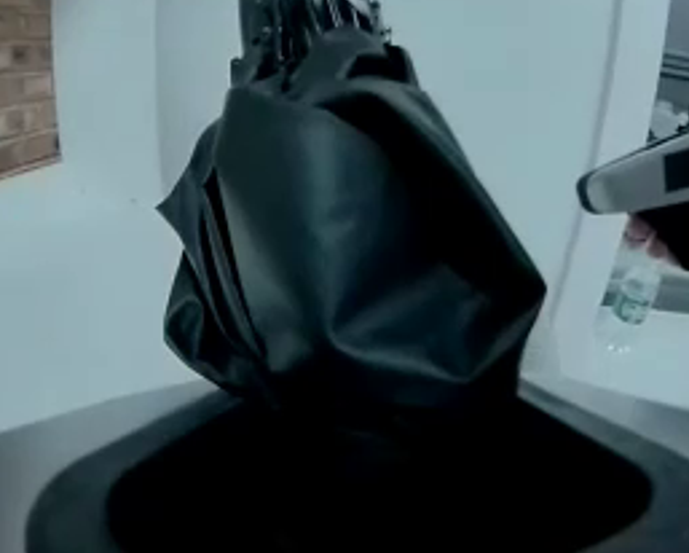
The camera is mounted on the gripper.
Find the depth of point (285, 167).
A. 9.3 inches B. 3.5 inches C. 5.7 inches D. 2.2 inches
B
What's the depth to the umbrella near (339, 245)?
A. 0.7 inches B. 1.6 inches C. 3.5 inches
C
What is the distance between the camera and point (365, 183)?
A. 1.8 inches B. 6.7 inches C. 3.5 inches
C
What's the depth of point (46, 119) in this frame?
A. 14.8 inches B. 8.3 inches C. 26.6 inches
C
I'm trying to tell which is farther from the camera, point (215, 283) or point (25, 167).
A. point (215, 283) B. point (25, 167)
B
